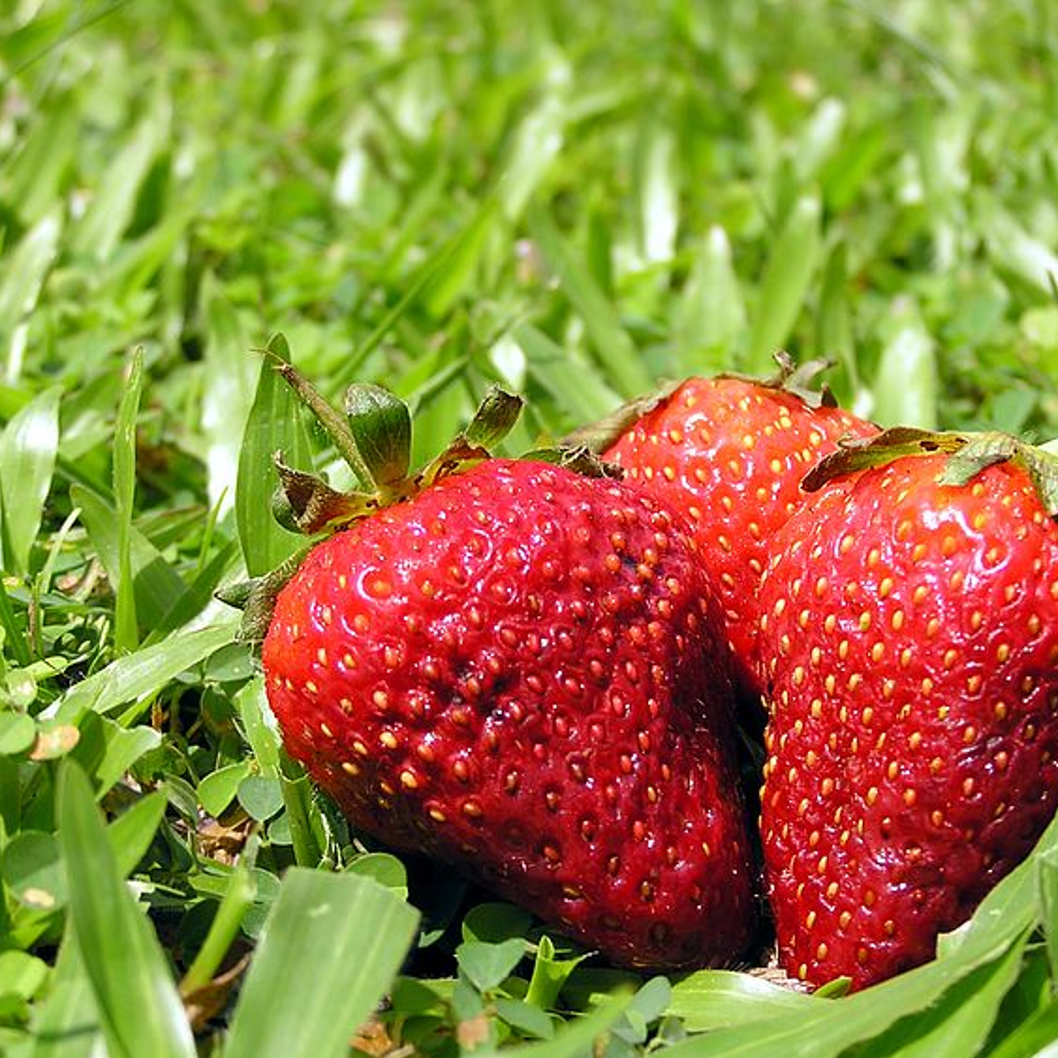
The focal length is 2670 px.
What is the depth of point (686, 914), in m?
0.180
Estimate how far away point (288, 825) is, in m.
0.188
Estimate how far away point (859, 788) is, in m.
0.177
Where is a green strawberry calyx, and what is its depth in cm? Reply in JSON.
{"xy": [1051, 470], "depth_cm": 17.3}
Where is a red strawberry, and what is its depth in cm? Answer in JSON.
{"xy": [946, 683], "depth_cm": 17.2}
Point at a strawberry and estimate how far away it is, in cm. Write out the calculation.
Position in the image: (523, 698)
Edges: (309, 483), (743, 946)
Size in the image = √((743 - 309)² + (946 - 483)²) = 635 px
True size ≈ 4.2 cm
Distance = focal length · true size / size in the image = 2670 · 4.2 / 635 = 17.7 cm
